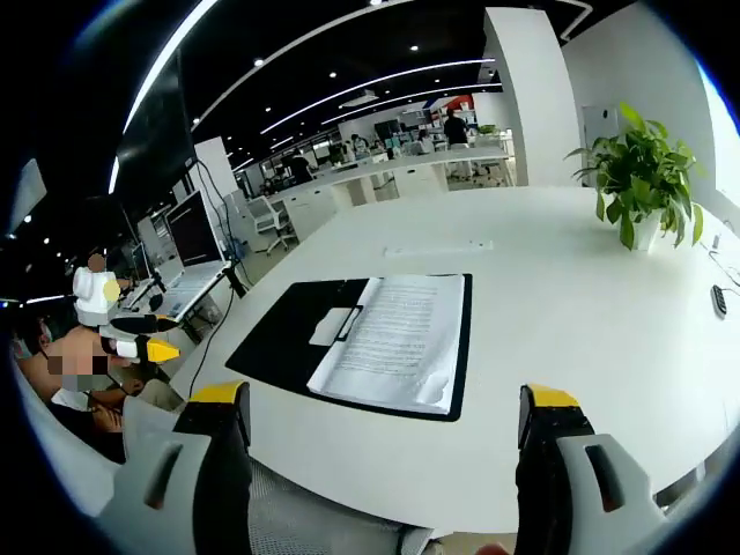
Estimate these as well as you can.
The point at (443, 135) vs the point at (420, 266): how much deeper into the scene is the first in centimetres? A rough figure will do. Reply in plain English. Estimated 347 centimetres.
Answer this for the image: the white table at (555, 313) closer to the camera than the open folder at (279, 335)? Return a boolean. True
Which one is closer to the lens, the point at (305, 205) or the point at (380, 79), in this image? Reply in plain English. The point at (305, 205) is closer to the camera.
Which is nearest the camera out of the point at (318, 198) and the point at (409, 489)? Reply in plain English. The point at (409, 489) sits closer.
how far away is the point at (263, 238) from the camera in this shot
I need it in centimetres. A rough figure will do. Reply in plain English. The camera is 329 centimetres from the point at (263, 238).
Please estimate how far the open folder at (279, 335) lies from the white table at (555, 313). I need it in centimetres. A rough figure will do. Reply in plain English. About 55 centimetres.
